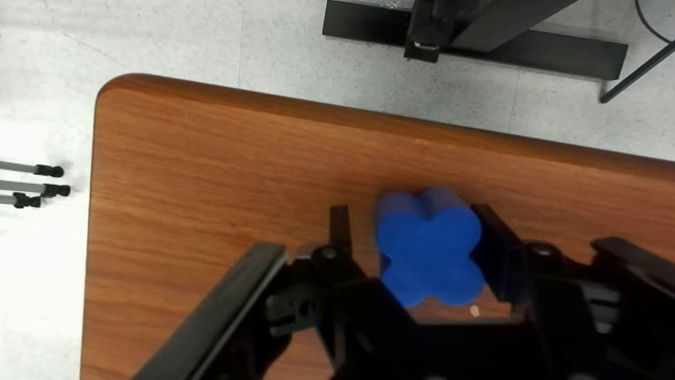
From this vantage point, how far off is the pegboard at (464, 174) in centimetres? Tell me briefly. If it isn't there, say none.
none
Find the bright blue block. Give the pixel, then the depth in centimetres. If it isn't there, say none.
(430, 259), 14.9 cm
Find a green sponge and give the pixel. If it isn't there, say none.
none
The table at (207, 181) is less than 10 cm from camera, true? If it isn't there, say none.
no
